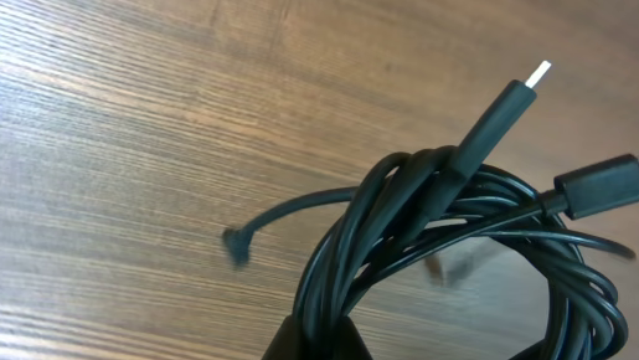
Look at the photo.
Find the depth of pixel column 586, row 81. No need to be exact. -> 30 cm
Estimate the distance that separates pixel column 326, row 210 and pixel column 81, row 307. No need to be exact. -> 15 cm
Please report the distance between the lens and pixel column 427, row 91. No need to be exact. -> 27 cm
Please compare pixel column 433, row 288 and pixel column 124, row 72 and say which is nearer to the camera. -> Pixel column 124, row 72
How far does pixel column 81, row 307 lie from the point of view of this shot? No need to be exact. -> 23 cm
Estimate the distance from the camera to pixel column 125, row 276. No need to be exact. -> 23 cm
